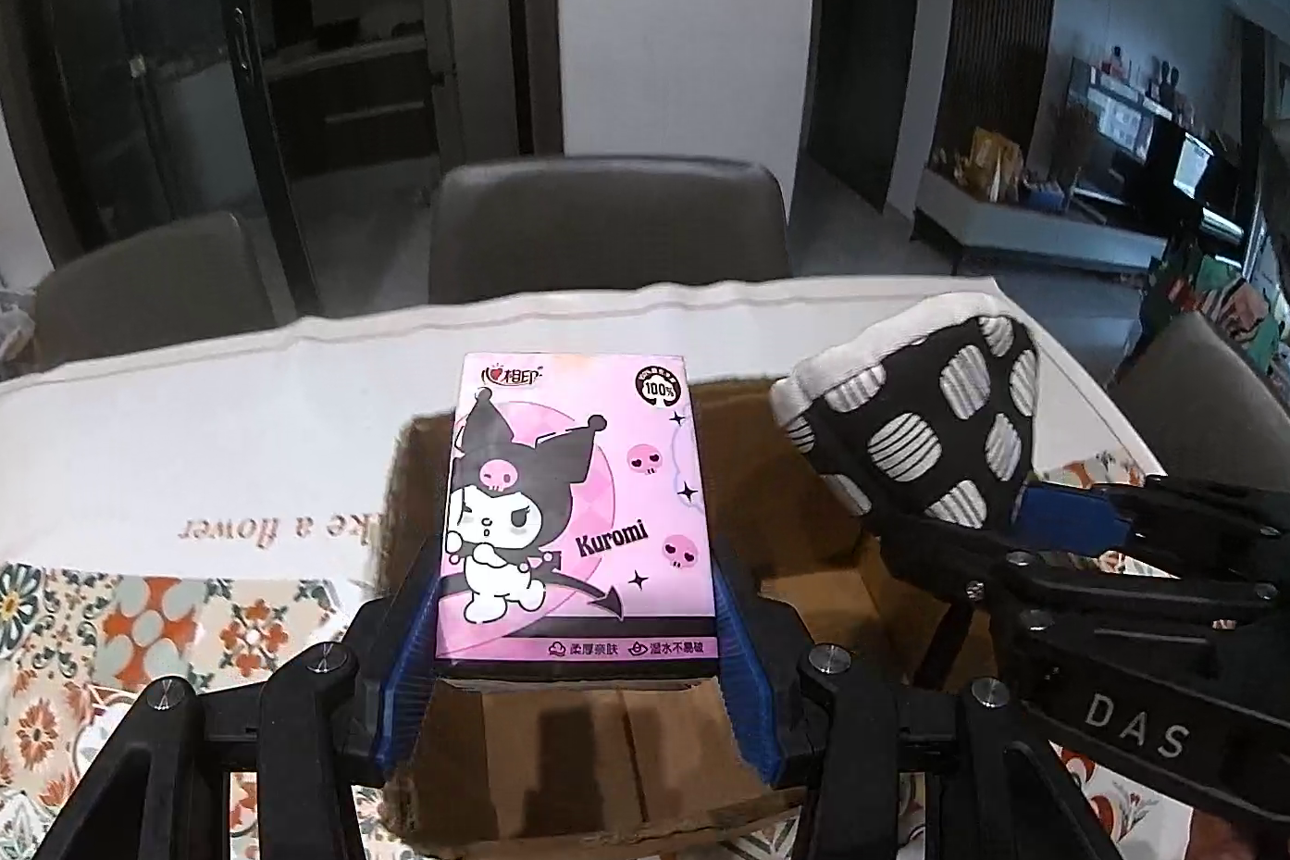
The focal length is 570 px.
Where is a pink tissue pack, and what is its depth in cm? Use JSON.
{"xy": [575, 564], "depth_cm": 9.9}
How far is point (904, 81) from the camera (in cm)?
202.2
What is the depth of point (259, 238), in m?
1.385
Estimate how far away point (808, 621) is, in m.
0.278
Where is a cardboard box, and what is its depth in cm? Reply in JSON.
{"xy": [528, 778], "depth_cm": 22.4}
